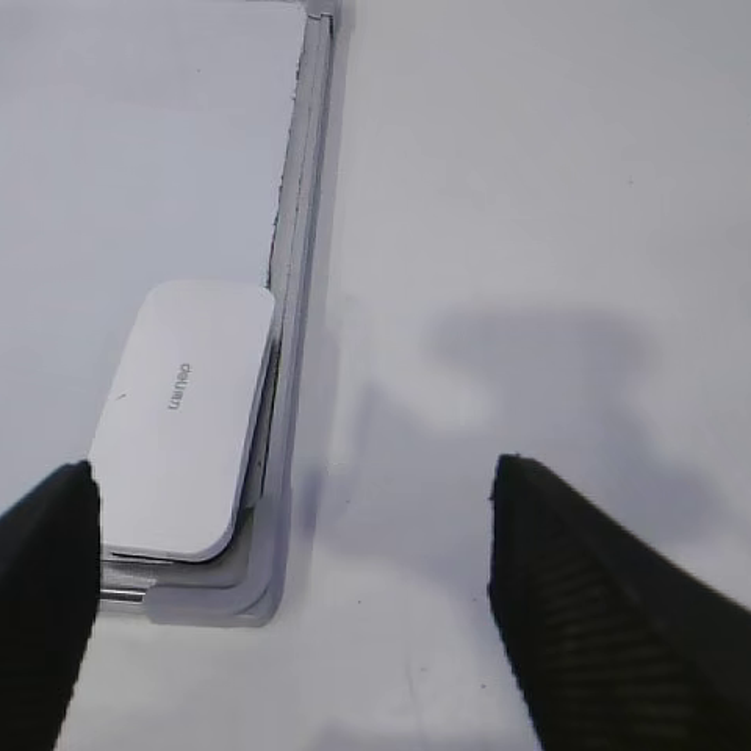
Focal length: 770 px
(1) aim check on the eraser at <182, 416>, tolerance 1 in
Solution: no
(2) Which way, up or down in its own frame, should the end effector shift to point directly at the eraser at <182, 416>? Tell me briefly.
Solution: You'd move down.
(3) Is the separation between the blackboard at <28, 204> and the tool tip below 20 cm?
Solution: no
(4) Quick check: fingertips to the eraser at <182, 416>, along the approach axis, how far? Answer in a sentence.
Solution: To be level with the eraser at <182, 416>, the gripper must still advance 17.0 cm.
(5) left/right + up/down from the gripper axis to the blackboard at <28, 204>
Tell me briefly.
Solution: Shift 14.2 cm left and 3.4 cm down.
